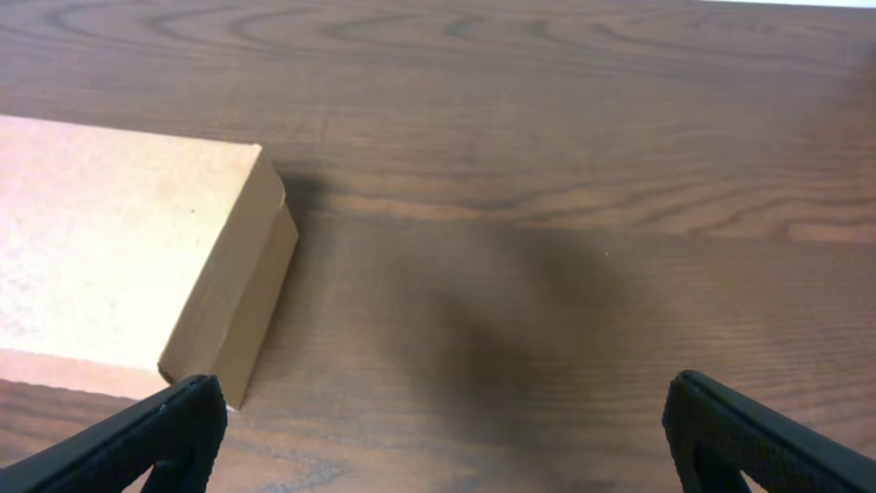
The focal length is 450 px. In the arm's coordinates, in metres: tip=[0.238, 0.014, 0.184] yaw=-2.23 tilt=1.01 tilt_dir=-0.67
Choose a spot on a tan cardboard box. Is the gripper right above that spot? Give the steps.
Tan cardboard box: pixel (111, 234)
Going straight down, the gripper lands at: (427, 486)
Error right in the picture ≈ -0.161 m
Error up in the picture ≈ 0.100 m
Picture right, in the arm's axes = (cos(yaw), sin(yaw)) = (cos(-2.23), sin(-2.23)) = (-0.612, -0.790)
Picture up, in the arm's axes = (-sin(yaw), cos(yaw)) = (0.790, -0.612)
Move = error right × picture right + error up × picture up = -0.161 × (-0.612, -0.790) + 0.100 × (0.790, -0.612) = (0.178, 0.066) m
New position = tip + move = (0.238, 0.014) + (0.178, 0.066) = (0.416, 0.080) m
Length of the move = √(0.178² + 0.066²) = 0.190 m
Lined up (within 0.02 m)? 0.190 ≥ 0.02, so no
